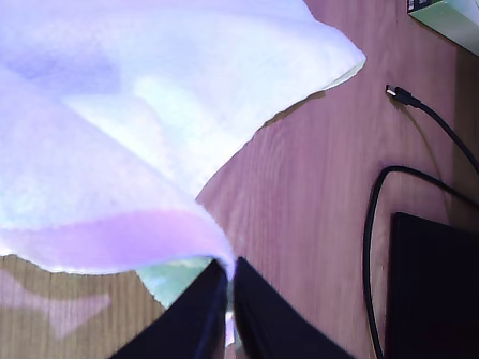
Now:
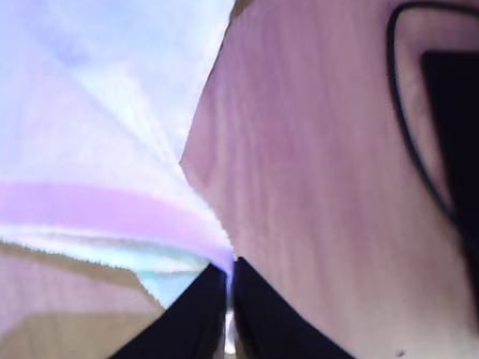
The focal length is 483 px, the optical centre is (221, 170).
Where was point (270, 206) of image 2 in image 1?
hidden
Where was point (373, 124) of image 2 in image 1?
[344, 265]
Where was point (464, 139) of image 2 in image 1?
[409, 296]
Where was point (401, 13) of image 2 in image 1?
[388, 173]
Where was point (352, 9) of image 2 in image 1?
[352, 160]
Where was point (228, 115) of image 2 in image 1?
[236, 230]
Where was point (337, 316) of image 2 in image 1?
out of view
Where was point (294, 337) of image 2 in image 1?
on the gripper
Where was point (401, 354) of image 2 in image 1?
out of view
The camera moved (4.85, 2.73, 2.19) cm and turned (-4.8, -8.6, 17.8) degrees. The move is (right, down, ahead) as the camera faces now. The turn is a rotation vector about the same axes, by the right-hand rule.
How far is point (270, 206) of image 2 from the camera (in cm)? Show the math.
In image 1: hidden, so can't triangulate
Depth ≈ 23.3 cm
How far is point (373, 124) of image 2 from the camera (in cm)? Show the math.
In image 1: (344, 265)
Lens distortion: small
Corrected for the turn = (344, 265) rotated by (4.8, 8.6, -17.8) degrees = (441, 173)
Parallax in x = 441 − 373 = 68 px
Pixels from centre = 441 − 221 = 220 px
Depth = (focal length × move right − pixels from centre × move ahead) / parallax = (483 × 4.85 − 220 × 2.19) / 68 = (2342.55 − 481.8) / 68 = 1860.75 / 68 = 27.4 cm
